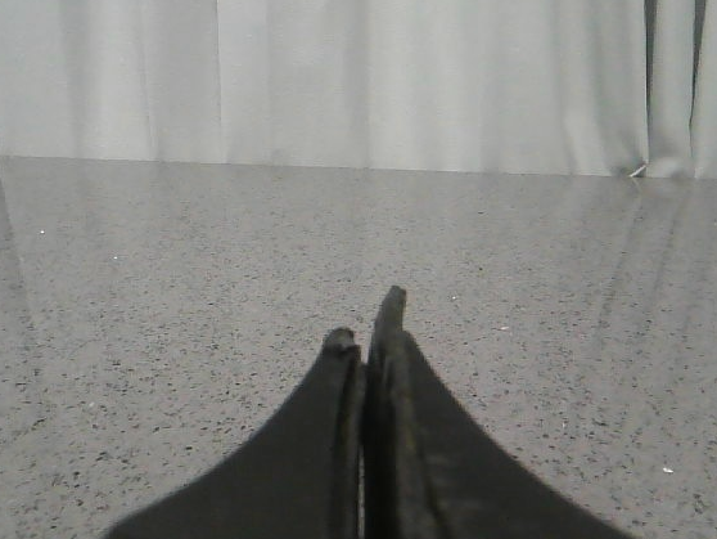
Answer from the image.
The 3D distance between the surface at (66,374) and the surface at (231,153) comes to 50.6 cm.
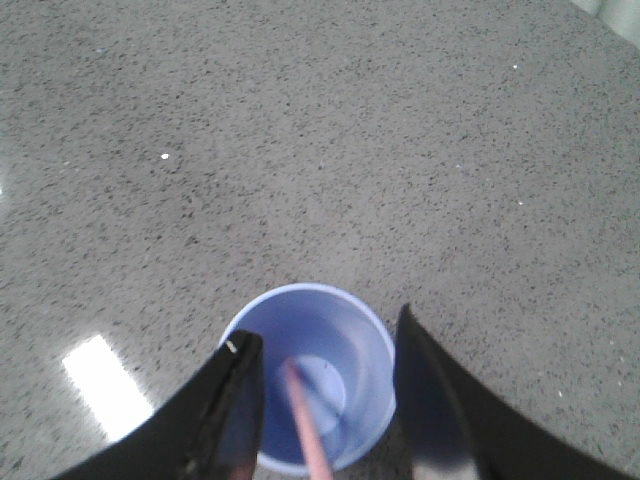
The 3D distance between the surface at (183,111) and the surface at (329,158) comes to 12.2 cm.
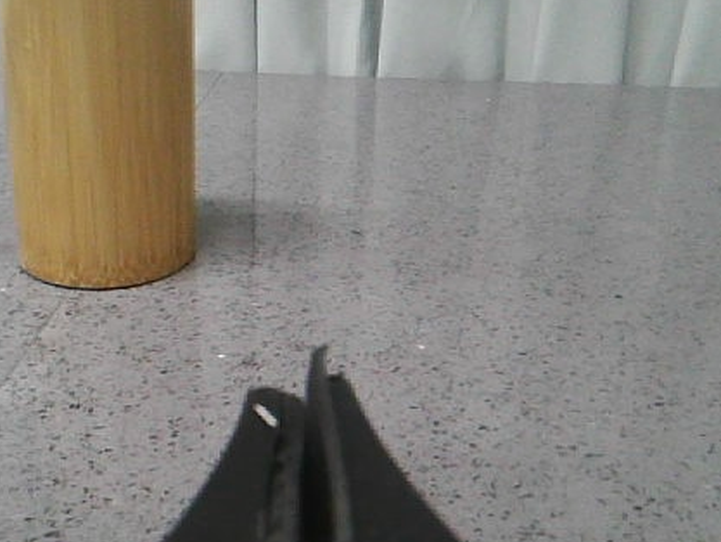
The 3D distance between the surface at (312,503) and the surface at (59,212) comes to 27.9 cm.
